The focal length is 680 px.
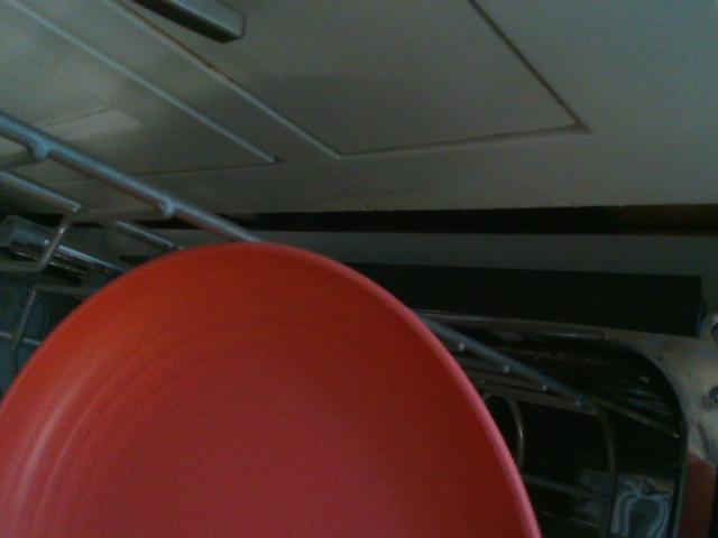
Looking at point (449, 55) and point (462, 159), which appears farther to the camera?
point (462, 159)

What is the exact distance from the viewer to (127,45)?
0.281 m

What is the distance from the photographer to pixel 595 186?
26.8cm

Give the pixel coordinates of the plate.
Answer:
[252,410]

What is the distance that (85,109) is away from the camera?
1.209 ft

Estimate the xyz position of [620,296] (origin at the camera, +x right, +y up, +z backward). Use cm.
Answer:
(11.3, -1.5, -29.6)

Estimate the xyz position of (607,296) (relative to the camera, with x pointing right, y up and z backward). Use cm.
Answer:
(10.9, -1.5, -30.1)

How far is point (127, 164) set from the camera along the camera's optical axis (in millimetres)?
448

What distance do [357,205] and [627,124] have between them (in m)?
0.201

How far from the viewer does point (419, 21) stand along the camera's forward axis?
209 mm

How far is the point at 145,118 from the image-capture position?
0.356 meters

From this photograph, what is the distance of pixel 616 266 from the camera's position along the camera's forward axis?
1.004ft

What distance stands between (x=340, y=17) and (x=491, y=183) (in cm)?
11.4

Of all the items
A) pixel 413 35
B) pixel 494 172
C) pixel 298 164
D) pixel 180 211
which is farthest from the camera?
pixel 298 164

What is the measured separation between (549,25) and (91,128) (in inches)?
11.60

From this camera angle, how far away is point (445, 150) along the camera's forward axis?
0.292 meters

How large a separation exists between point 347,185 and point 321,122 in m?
0.076

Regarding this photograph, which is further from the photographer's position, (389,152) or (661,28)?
(389,152)
